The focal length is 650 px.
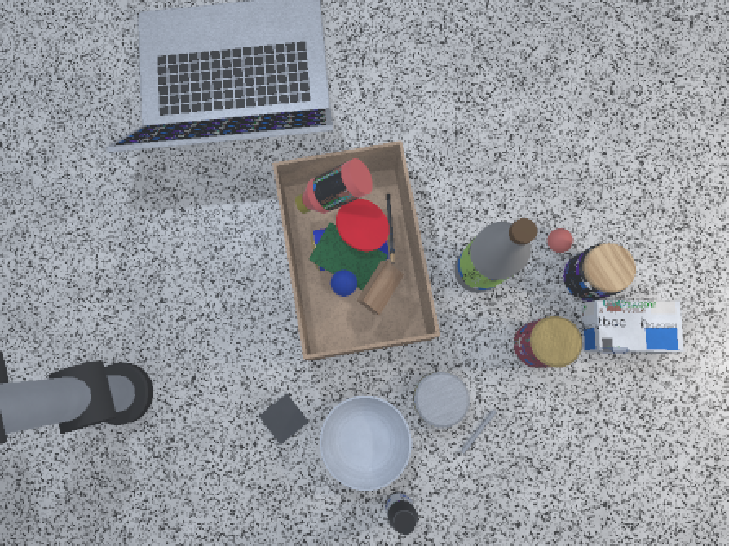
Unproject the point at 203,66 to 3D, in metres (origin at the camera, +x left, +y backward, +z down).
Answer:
(0.283, -1.123, -0.363)

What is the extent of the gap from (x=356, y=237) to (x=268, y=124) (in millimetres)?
219

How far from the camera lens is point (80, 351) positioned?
1.06 m

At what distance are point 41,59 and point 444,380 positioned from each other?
35.36 inches

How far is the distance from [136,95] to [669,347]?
0.96 metres

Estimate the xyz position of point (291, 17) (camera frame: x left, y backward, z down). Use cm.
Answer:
(13.0, -114.1, -45.3)

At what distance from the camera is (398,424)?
40.59 inches

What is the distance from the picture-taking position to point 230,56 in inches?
44.39

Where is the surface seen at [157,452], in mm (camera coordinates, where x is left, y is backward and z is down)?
(331, -1035, 286)

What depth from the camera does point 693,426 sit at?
105.9cm

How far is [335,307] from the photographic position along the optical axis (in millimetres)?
1073

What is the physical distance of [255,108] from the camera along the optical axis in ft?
3.65

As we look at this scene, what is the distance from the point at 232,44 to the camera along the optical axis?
1131 millimetres

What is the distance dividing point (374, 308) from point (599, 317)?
0.34 meters

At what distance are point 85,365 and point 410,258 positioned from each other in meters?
0.53

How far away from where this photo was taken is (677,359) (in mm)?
1075

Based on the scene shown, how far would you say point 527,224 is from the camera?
0.79 meters
